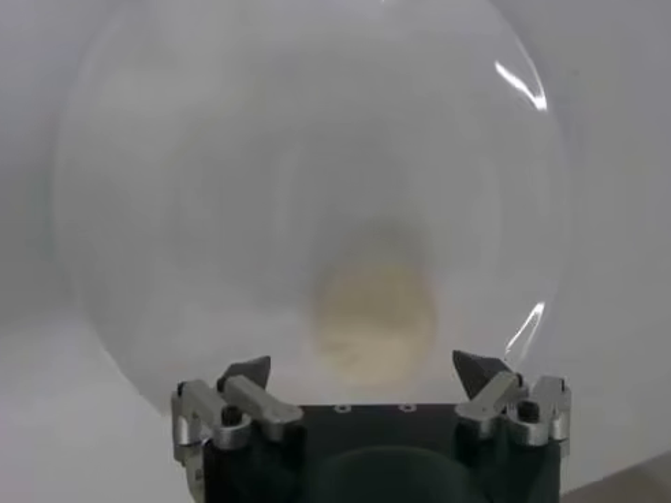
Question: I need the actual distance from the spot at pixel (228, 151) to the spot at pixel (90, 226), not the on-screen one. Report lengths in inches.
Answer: 3.3 in

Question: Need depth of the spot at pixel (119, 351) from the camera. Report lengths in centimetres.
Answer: 25.6 cm

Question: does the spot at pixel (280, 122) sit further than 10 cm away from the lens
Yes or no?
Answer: yes

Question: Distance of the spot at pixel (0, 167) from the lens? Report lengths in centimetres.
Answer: 23.8 cm

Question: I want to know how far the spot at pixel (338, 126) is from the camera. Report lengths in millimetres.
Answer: 287 mm

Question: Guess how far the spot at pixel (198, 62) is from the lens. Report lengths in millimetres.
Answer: 254 mm

